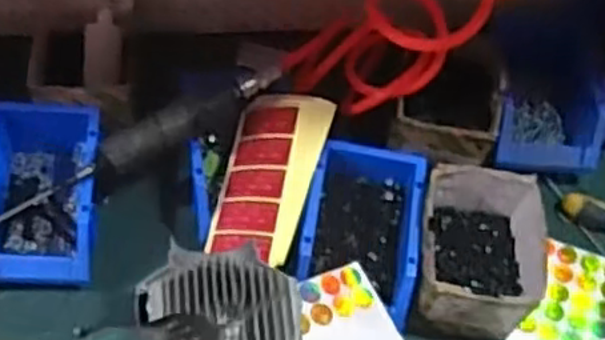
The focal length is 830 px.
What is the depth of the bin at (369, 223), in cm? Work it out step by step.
Endpoints: (426, 158), (395, 324)
Real span ≈ 17.2 cm
Span in pixels = √((426 − 395)² + (324 − 158)²) = 169 px
Distance from the camera = focal length × real span ÷ span in pixels = 830 × 17.2 ÷ 169 = 84.5 cm
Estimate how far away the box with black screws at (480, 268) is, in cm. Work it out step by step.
Endpoints: (483, 167), (483, 339)
Real span ≈ 17.6 cm
Span in pixels = 339 − 167 = 172 px
Distance from the camera = focal length × real span ÷ span in pixels = 830 × 17.6 ÷ 172 = 84.9 cm
